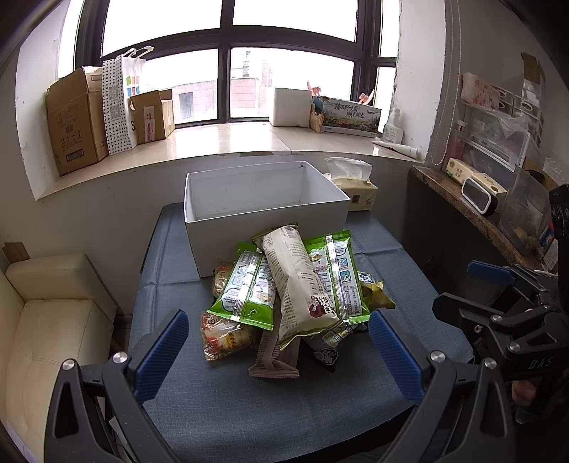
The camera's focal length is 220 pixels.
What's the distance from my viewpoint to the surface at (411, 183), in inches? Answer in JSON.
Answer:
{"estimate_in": 28.5}
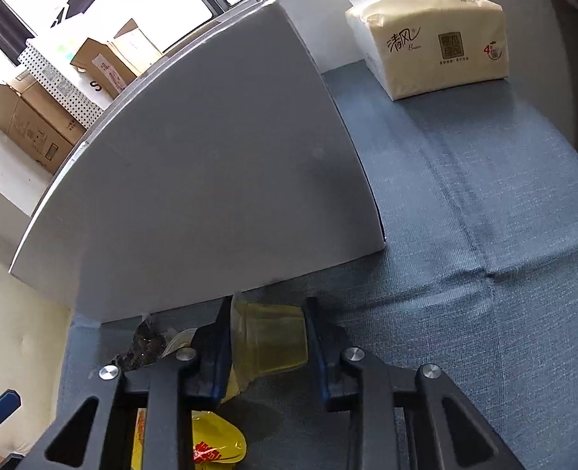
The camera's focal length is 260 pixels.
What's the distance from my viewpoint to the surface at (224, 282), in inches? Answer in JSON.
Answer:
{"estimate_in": 5.6}
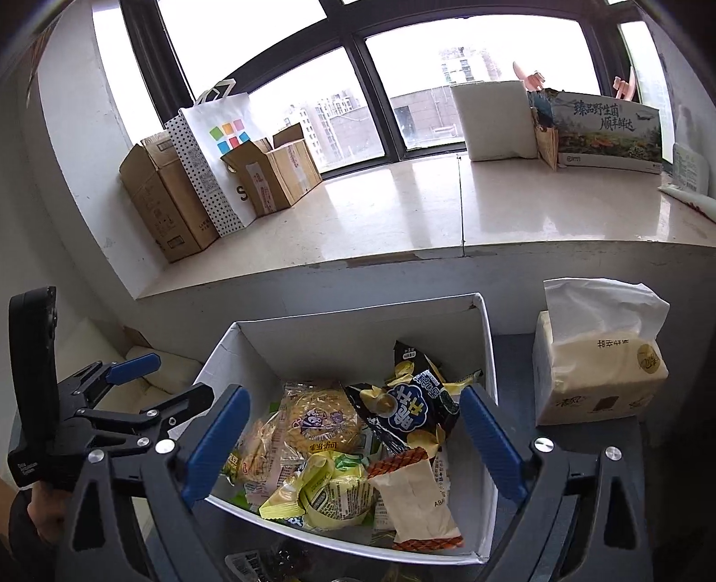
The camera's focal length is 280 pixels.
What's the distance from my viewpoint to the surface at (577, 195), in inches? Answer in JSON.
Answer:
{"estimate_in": 11.5}
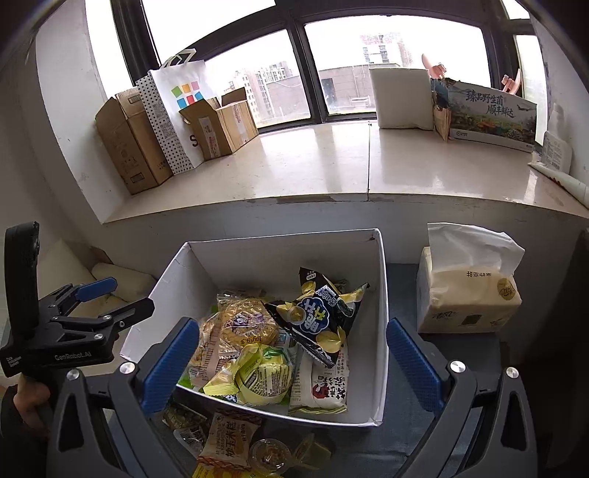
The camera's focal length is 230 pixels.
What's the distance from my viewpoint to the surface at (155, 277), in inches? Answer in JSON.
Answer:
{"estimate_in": 29.7}
